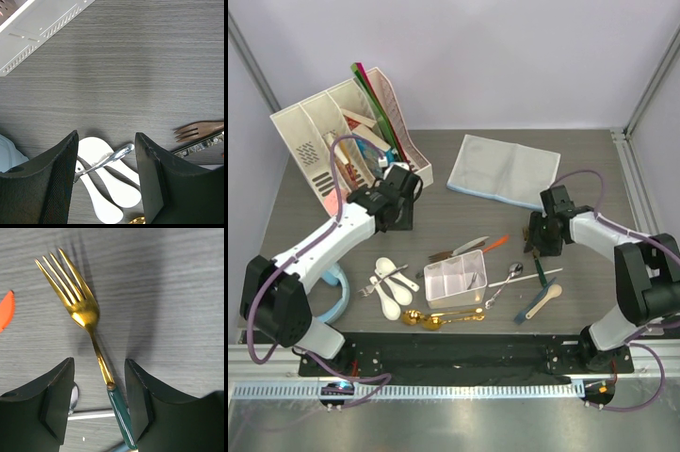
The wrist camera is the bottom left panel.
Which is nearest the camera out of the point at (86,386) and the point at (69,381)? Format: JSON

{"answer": "point at (69,381)"}

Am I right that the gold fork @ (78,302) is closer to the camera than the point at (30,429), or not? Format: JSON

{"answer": false}

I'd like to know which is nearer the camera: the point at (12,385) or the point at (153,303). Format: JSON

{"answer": "point at (153,303)"}

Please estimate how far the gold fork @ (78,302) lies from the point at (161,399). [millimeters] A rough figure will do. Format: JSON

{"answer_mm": 89}

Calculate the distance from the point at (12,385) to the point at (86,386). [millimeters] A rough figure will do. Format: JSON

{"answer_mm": 88}

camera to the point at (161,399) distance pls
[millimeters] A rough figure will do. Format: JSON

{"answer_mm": 66}

